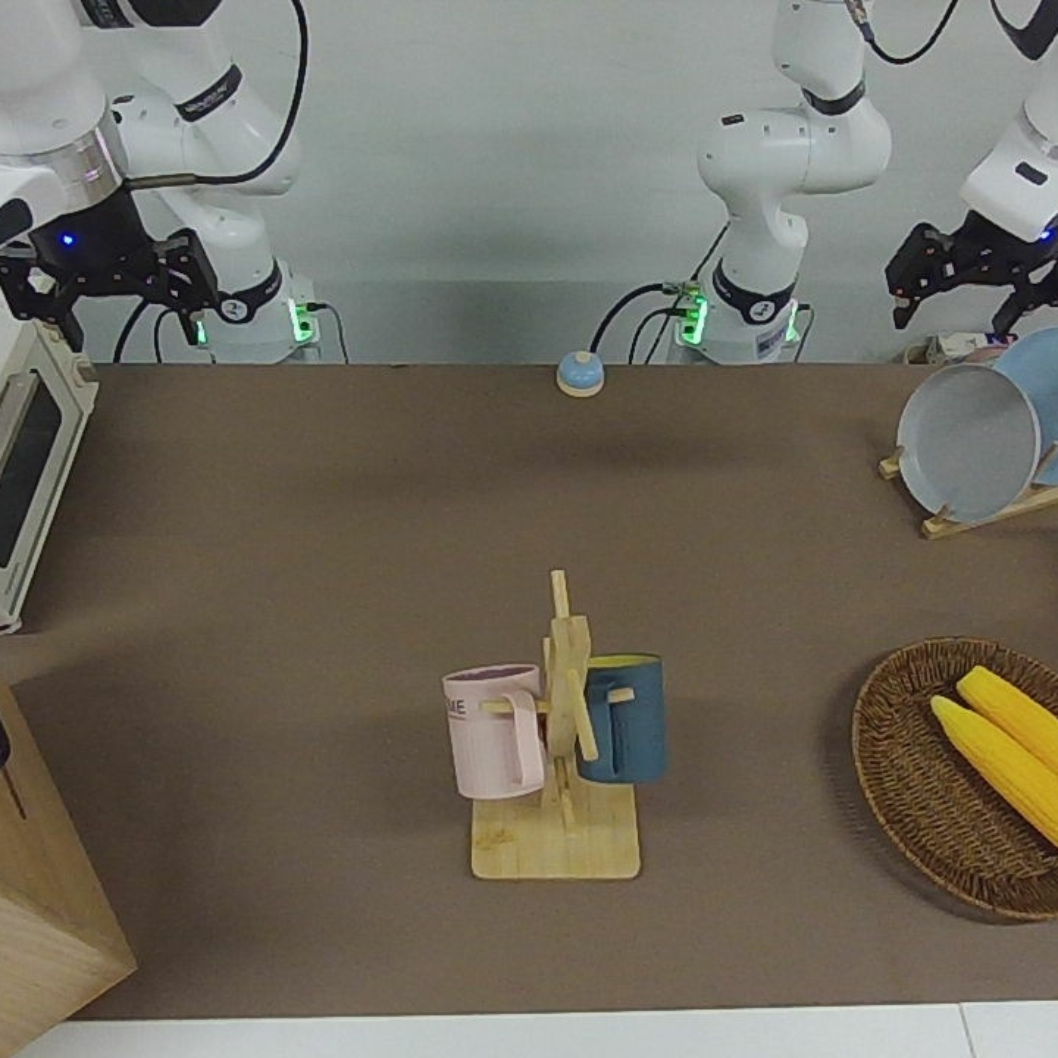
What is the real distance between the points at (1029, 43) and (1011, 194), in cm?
10.5
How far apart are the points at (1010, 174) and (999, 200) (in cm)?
2.2
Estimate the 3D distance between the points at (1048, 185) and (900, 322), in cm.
19.3
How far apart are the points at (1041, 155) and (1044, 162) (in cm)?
0.6
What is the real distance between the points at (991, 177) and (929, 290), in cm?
14.4
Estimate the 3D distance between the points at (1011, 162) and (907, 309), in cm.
17.2
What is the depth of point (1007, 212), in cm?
64.8
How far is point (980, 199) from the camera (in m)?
0.657
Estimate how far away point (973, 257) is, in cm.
75.8
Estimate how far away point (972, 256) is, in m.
0.757
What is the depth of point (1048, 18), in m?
0.620
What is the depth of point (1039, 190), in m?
0.644
